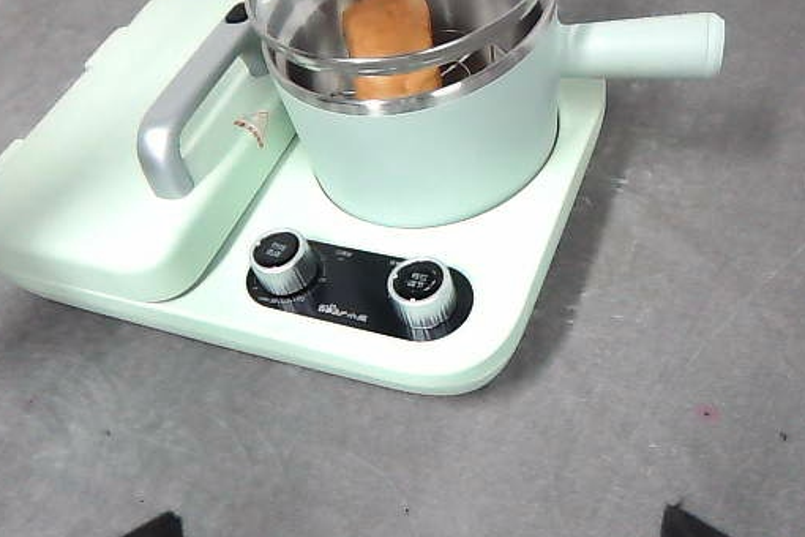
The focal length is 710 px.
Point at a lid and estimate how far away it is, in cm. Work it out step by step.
Position in the image: (67, 210)
Endpoints: (40, 280), (244, 60)
Span in the image = √((244 − 40)² + (280 − 60)²) = 300 px
Physical span ≈ 18.3 cm
Distance from the camera = focal length × physical span / span in the image = 710 × 18.3 / 300 = 43.3 cm
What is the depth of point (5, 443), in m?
0.45
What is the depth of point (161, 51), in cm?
49.6
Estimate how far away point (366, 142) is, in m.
0.36
